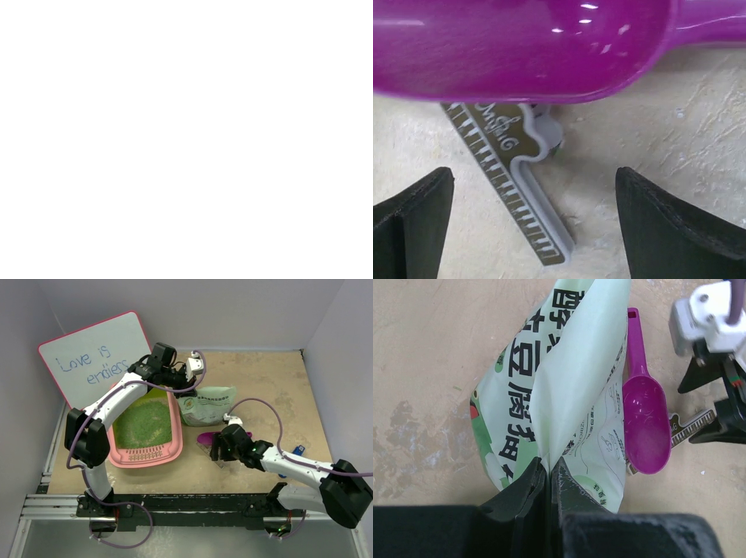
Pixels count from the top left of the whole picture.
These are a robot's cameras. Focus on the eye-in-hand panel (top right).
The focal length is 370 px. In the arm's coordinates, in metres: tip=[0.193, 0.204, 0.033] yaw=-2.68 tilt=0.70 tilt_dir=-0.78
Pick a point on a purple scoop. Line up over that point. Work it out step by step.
Purple scoop: at (493, 13)
Spot straight below the gripper: (544, 161)
Offset right in the picture: about -0.010 m
Offset up in the picture: about 0.062 m
Picture right, in the arm's axes = (cos(yaw), sin(yaw)) = (cos(-2.68), sin(-2.68)) = (-0.895, -0.445)
Picture up, in the arm's axes = (-sin(yaw), cos(yaw)) = (0.445, -0.895)
Move = offset right * picture right + offset up * picture up = -0.010 * (-0.895, -0.445) + 0.062 * (0.445, -0.895) = (0.037, -0.051) m
Goal = tip + move = (0.193, 0.204) + (0.037, -0.051) = (0.230, 0.153) m
Distance to move = sqrt(0.037^2 + (-0.051)^2) = 0.063 m
Already lined up (within 0.02 m)? 0.063 >= 0.02, so no
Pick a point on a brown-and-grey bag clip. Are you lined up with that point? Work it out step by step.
Brown-and-grey bag clip: at (519, 174)
Spot straight below the gripper: (544, 161)
Offset right in the picture: about -0.013 m
Offset up in the picture: about -0.008 m
Picture right, in the arm's axes = (cos(yaw), sin(yaw)) = (cos(-2.68), sin(-2.68)) = (-0.895, -0.445)
Picture up, in the arm's axes = (-sin(yaw), cos(yaw)) = (0.445, -0.895)
Move = offset right * picture right + offset up * picture up = -0.013 * (-0.895, -0.445) + (-0.008) * (0.445, -0.895) = (0.008, 0.013) m
Goal = tip + move = (0.193, 0.204) + (0.008, 0.013) = (0.201, 0.217) m
Distance to move = sqrt(0.008^2 + 0.013^2) = 0.015 m
Lined up (within 0.02 m)? 0.015 < 0.02, so yes
